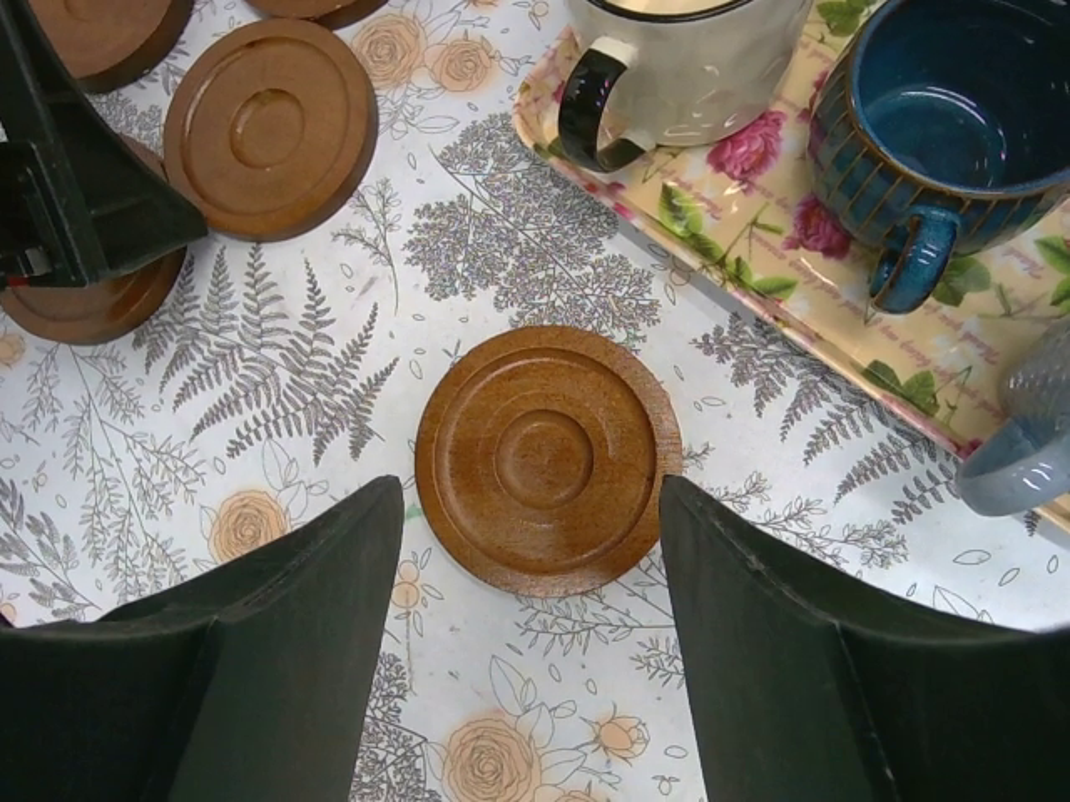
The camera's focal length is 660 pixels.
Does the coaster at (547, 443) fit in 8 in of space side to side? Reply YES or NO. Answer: YES.
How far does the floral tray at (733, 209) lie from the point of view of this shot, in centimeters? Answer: The camera is 26.8 cm from the floral tray at (733, 209).
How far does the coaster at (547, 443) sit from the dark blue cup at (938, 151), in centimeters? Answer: About 18.7 cm, straight-line.
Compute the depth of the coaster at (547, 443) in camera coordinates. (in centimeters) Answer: It's about 27.0 cm away.
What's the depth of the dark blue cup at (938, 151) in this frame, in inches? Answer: Looks like 9.7 in.
